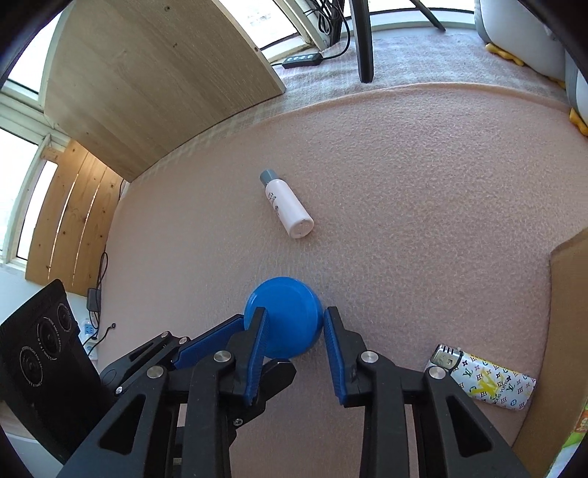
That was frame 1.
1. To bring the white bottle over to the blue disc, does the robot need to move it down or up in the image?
down
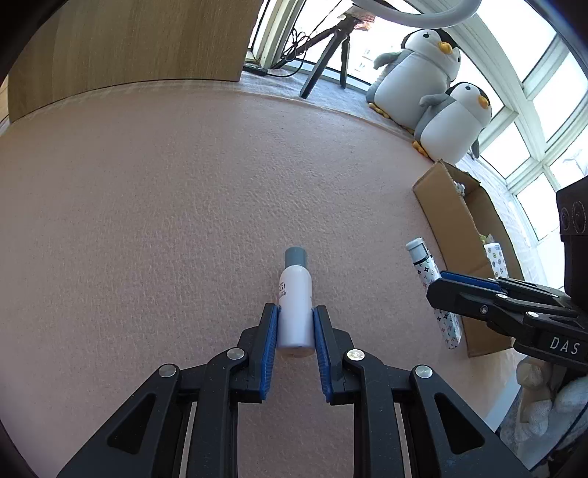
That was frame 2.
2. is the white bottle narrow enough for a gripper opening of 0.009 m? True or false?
false
